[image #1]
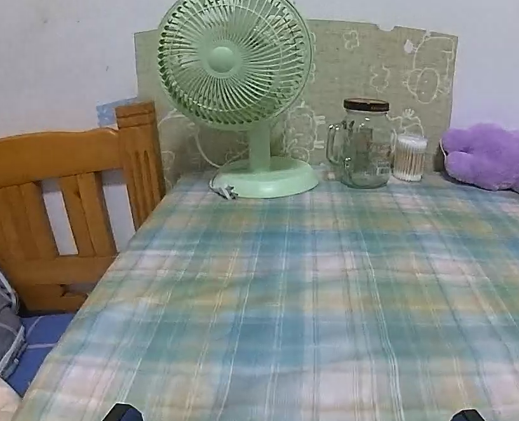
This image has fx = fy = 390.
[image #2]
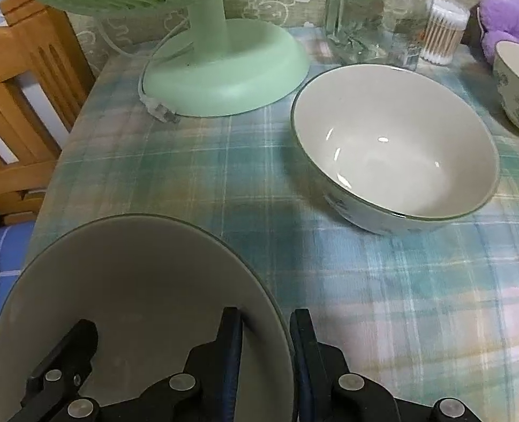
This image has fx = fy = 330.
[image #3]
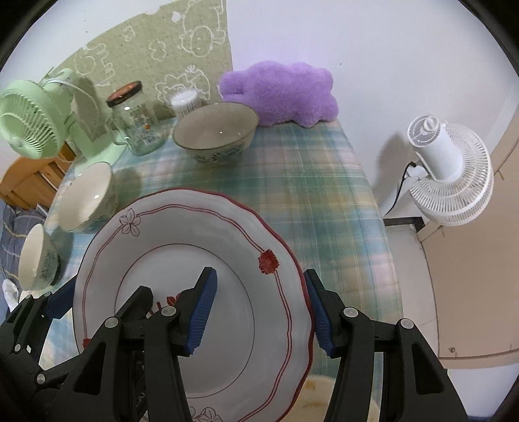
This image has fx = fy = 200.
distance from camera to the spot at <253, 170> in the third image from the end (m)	0.64
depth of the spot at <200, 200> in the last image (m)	0.13
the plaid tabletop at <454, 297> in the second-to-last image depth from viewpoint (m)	0.18
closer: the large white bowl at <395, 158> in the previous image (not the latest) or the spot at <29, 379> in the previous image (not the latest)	spot at <29, 379> in the previous image (not the latest)
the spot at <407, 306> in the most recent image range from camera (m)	0.80
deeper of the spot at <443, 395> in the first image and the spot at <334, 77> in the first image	spot at <334, 77> in the first image
